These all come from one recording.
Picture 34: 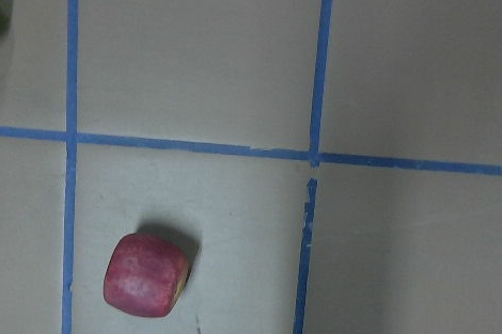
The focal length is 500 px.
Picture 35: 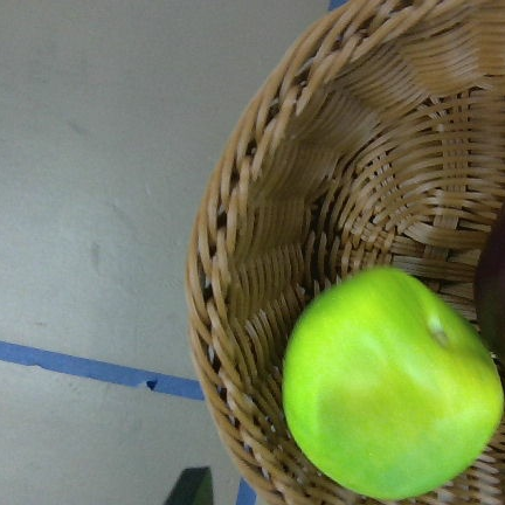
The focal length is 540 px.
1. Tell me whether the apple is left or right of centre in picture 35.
Right.
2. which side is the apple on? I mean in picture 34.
Left.
